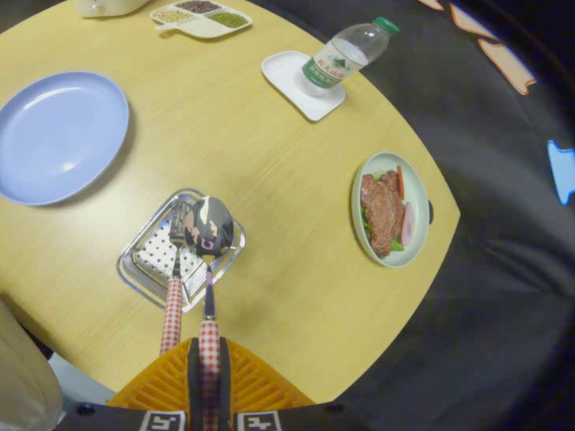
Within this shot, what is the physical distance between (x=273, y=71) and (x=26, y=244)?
47.8 cm

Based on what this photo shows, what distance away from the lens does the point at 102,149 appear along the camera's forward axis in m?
0.249

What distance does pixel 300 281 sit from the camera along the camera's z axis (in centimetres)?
36.9

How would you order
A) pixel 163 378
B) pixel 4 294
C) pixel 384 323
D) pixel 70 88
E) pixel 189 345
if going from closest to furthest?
1. pixel 163 378
2. pixel 189 345
3. pixel 4 294
4. pixel 70 88
5. pixel 384 323

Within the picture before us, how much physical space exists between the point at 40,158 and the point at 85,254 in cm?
16.4

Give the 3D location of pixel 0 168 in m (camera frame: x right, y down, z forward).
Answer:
(-0.358, -0.091, 0.172)

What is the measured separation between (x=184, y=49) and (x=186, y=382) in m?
0.477

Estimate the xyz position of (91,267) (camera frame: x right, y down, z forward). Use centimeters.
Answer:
(-23.3, 7.0, 24.1)

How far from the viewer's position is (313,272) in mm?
379

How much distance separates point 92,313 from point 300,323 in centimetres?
29.9

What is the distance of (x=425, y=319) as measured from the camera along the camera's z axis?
2.258 ft

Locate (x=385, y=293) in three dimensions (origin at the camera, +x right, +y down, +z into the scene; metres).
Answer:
(0.193, 0.157, 0.443)

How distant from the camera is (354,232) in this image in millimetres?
413

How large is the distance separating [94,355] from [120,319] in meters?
0.081

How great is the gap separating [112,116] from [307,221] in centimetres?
31.7

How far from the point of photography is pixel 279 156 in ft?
1.206

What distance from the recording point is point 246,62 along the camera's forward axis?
360 millimetres

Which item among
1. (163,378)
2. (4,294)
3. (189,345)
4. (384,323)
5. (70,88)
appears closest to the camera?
(163,378)

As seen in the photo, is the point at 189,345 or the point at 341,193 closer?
the point at 189,345

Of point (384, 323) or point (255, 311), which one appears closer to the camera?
point (255, 311)

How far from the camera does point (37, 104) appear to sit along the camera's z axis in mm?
200

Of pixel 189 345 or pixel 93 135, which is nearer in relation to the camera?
pixel 189 345

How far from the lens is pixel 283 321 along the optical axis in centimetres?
35.3
